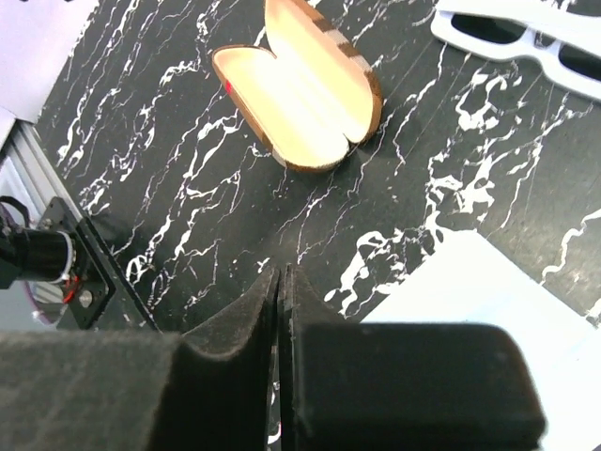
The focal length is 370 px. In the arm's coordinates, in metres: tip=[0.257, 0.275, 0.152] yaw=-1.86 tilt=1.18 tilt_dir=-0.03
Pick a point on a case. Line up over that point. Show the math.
Case: at (307, 94)
Spot straight below the gripper: (386, 289)
Error right in the image ≈ -0.054 m
Error up in the image ≈ 0.164 m
Image right, in the arm's axes = (cos(yaw), sin(yaw)) = (cos(-1.86), sin(-1.86)) = (-0.285, -0.958)
Image up, in the arm's axes = (-sin(yaw), cos(yaw)) = (0.958, -0.285)
Move = error right × image right + error up × image up = -0.054 × (-0.285, -0.958) + 0.164 × (0.958, -0.285) = (0.173, 0.005) m
Target = tip + move = (0.257, 0.275) + (0.173, 0.005) = (0.430, 0.280) m
Distance to move = √(0.173² + 0.005²) = 0.173 m
Lined up already (within 0.02 m)? 0.173 ≥ 0.02, so no
